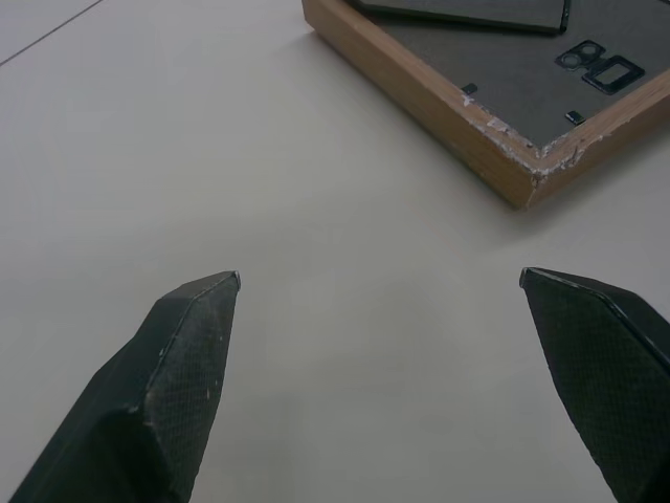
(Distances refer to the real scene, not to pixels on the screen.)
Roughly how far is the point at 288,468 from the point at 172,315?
50 mm

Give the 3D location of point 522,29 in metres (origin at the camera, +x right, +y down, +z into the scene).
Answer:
(0.077, -0.092, 0.167)

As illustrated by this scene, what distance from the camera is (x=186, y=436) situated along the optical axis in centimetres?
6.7

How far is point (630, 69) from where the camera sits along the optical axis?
5.90 inches

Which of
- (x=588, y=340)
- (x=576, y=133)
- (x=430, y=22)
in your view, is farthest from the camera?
(x=430, y=22)

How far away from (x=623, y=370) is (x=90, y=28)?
293mm

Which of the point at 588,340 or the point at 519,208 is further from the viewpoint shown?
the point at 519,208

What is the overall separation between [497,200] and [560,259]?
0.095ft

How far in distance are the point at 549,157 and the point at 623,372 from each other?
0.08m

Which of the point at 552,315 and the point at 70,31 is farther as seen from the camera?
the point at 70,31

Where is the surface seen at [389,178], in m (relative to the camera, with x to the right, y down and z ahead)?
(0.021, -0.028, 0.156)

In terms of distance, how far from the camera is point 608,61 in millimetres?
153

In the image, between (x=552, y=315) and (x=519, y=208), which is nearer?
(x=552, y=315)

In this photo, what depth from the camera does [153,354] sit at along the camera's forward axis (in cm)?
6.1

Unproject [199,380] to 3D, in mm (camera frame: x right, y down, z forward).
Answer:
(-24, 23, 73)

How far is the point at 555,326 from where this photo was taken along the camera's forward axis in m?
0.09

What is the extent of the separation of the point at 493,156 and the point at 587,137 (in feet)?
0.09

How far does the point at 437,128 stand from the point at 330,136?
4.4cm

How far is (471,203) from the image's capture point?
0.15 m

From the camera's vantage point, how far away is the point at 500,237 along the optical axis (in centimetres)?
13.8

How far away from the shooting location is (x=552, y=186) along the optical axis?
0.438 feet

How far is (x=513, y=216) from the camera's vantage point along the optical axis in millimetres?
141

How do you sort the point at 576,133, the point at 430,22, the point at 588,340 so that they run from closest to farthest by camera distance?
1. the point at 588,340
2. the point at 576,133
3. the point at 430,22
